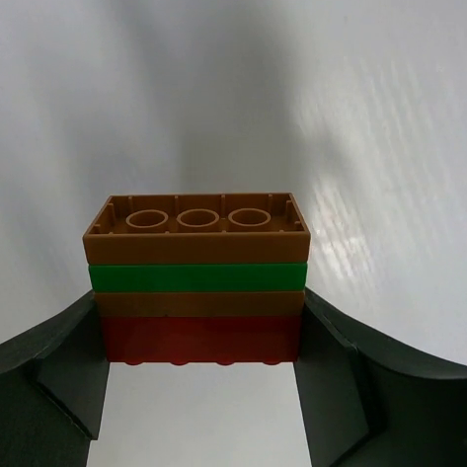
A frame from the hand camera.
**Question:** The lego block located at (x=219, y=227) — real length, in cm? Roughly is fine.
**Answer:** Estimated 6 centimetres.

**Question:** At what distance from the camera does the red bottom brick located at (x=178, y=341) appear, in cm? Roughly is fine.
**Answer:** I'd say 12 centimetres.

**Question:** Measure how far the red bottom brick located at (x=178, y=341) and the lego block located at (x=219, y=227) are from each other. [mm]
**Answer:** Close to 38 millimetres.

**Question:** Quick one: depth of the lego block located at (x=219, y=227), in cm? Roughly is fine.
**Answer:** Somewhere near 12 centimetres.

